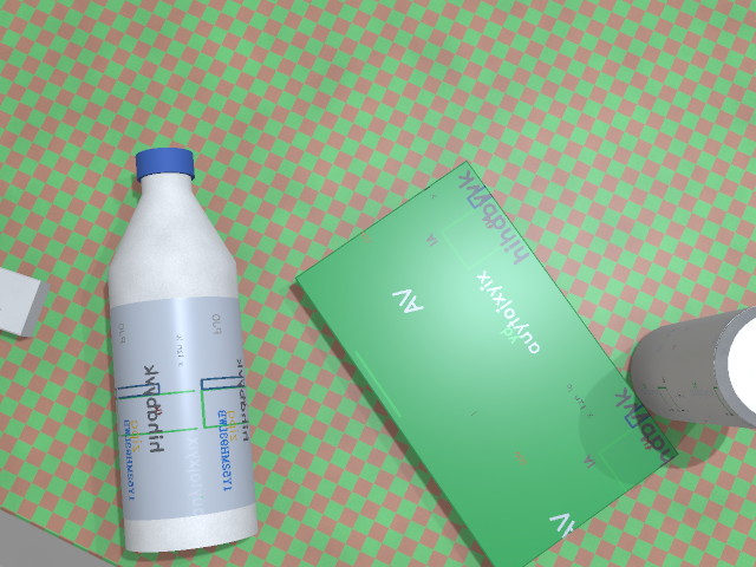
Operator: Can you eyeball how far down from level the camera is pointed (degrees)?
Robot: 83 deg
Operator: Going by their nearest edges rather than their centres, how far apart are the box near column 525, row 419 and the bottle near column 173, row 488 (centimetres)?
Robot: 3 cm
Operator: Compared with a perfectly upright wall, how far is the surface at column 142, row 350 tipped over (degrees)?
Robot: 70 deg
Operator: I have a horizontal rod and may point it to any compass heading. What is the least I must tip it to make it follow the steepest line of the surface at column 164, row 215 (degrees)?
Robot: 28 deg
